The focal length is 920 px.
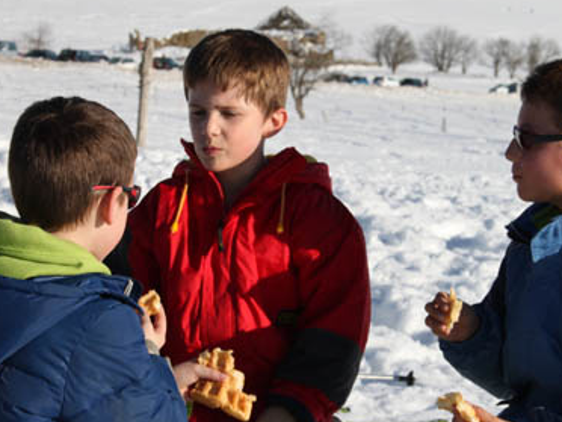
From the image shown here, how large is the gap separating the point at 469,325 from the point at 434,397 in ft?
5.39

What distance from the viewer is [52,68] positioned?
31569mm

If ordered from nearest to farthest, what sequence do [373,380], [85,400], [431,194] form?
[85,400] → [373,380] → [431,194]

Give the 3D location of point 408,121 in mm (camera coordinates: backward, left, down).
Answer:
(-26736, -3712, -2591)

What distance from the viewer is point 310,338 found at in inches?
105

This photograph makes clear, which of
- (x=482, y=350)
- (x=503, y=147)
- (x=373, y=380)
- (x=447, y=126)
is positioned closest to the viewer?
(x=482, y=350)

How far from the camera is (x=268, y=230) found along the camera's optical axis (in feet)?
8.91

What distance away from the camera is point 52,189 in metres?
1.93

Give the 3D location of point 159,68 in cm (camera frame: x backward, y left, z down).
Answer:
(-3661, 473, -554)

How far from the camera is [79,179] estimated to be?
6.36ft

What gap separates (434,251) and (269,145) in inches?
378

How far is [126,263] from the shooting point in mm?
2913

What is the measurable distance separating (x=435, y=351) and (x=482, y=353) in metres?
2.09

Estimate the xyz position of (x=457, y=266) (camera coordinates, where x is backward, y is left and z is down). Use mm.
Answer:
(-6003, -1156, 367)

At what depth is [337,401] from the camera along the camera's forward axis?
8.78 ft

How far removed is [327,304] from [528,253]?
609 millimetres

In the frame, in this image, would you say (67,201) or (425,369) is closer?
(67,201)

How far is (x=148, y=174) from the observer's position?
28.5ft

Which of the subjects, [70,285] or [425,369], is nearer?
[70,285]

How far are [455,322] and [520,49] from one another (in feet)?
196

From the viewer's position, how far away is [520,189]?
2345 mm

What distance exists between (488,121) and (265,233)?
90.0ft
